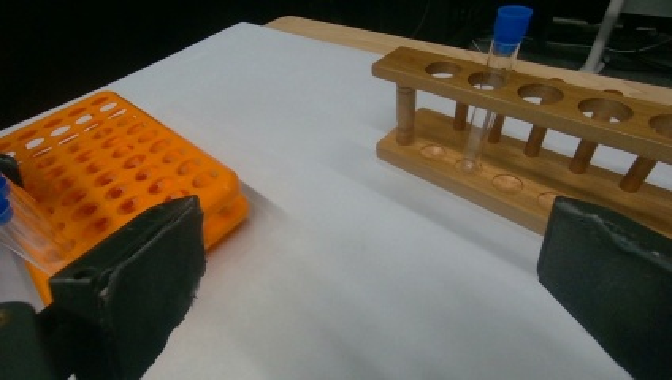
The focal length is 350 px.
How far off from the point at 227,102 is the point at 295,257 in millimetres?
248

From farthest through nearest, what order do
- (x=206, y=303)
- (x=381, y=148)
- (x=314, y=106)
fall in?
(x=314, y=106) > (x=381, y=148) > (x=206, y=303)

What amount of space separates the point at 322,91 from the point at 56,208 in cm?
27.0

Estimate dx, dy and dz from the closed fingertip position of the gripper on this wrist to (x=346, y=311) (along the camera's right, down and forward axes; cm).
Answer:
(-0.2, 6.6, 9.2)

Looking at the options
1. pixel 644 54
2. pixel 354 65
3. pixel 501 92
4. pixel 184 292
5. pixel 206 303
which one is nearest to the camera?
pixel 184 292

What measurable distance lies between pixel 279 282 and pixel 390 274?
72 millimetres

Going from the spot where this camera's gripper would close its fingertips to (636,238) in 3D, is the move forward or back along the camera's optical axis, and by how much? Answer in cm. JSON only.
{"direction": "back", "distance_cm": 4.9}

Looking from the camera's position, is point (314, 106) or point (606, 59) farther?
point (606, 59)

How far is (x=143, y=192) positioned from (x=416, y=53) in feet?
0.693

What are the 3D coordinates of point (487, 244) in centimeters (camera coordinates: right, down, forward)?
(9.9, 3.6, 22.3)

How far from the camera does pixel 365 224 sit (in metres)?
0.250

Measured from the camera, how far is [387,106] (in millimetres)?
354

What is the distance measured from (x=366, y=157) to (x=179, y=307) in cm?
24.2

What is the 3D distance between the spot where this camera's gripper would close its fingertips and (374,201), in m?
0.153

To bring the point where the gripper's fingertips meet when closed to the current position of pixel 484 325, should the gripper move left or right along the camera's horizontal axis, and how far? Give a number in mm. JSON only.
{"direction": "right", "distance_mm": 73}

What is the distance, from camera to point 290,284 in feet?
0.732

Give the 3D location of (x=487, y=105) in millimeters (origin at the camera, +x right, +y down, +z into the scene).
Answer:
(87, -48, 196)

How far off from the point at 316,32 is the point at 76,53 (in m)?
0.647

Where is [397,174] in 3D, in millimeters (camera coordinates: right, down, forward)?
(50, -12, 281)

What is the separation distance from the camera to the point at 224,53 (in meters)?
0.517

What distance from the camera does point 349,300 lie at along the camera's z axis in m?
0.209

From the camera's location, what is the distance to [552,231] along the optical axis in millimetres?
81

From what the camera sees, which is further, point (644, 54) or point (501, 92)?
point (644, 54)

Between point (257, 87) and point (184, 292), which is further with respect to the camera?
point (257, 87)

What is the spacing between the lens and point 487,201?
23.9 centimetres

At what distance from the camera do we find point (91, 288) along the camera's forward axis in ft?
0.172

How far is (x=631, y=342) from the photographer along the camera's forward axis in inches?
2.52
